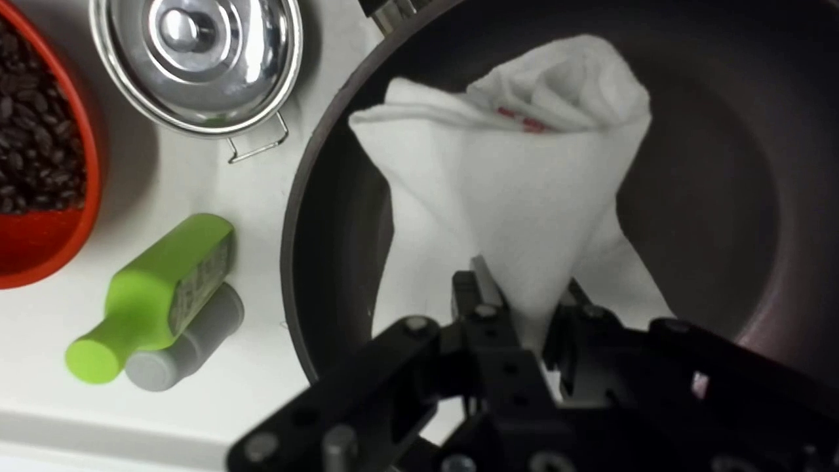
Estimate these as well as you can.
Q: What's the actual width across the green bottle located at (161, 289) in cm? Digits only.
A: 4.2
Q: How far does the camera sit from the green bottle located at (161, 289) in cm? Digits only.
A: 22.0
